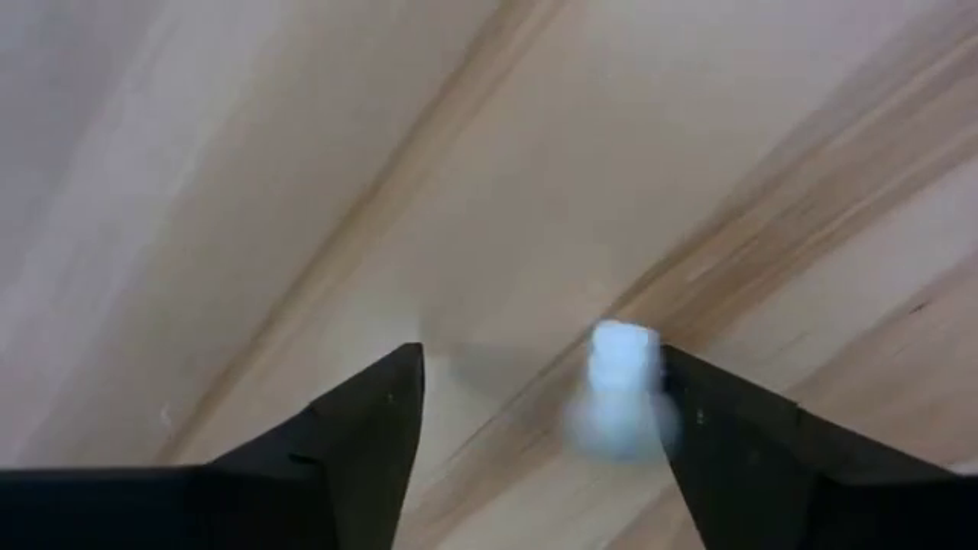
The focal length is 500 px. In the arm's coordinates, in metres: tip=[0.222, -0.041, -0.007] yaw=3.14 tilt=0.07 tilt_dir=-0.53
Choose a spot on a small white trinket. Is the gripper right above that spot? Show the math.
Small white trinket: pixel (621, 388)
Where the gripper would land: (538, 356)
Error right in the image ≈ 0.019 m
Error up in the image ≈ -0.007 m
Image right, in the arm's axes = (cos(yaw), sin(yaw)) = (cos(3.14), sin(3.14)) = (-1.000, 0.002)
Image up, in the arm's axes = (-sin(yaw), cos(yaw)) = (-0.002, -1.000)
Move = error right · image right + error up · image up = 0.019 · (-1.000, 0.002) + (-0.007) · (-0.002, -1.000) = (-0.019, 0.007) m
Target = tip + move = (0.222, -0.041) + (-0.019, 0.007) = (0.203, -0.034) m
Distance to move = √((-0.019)² + 0.007²) = 0.02025 m
Lined up (within 0.02 m)? 0.02025 ≥ 0.02, so no
